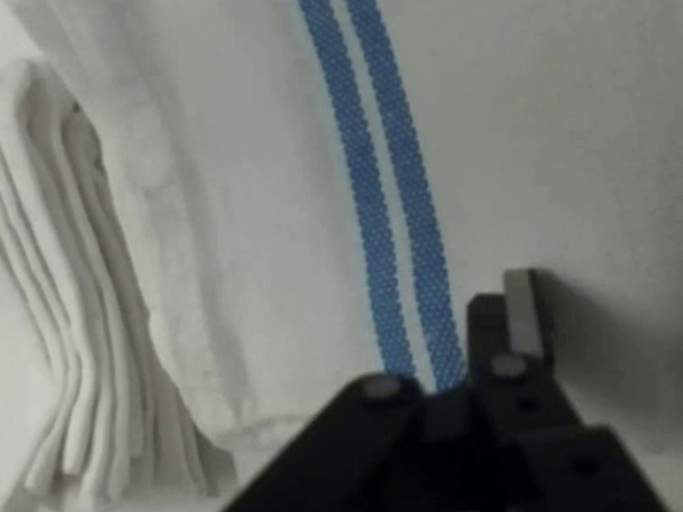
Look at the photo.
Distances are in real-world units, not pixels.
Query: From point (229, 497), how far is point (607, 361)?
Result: Approximately 7.3 inches
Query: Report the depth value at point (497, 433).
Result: Approximately 4.4 inches
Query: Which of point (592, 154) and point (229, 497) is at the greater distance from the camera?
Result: Point (229, 497)
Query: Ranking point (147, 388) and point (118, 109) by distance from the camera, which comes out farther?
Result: Point (147, 388)
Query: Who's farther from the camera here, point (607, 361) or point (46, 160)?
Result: Point (46, 160)
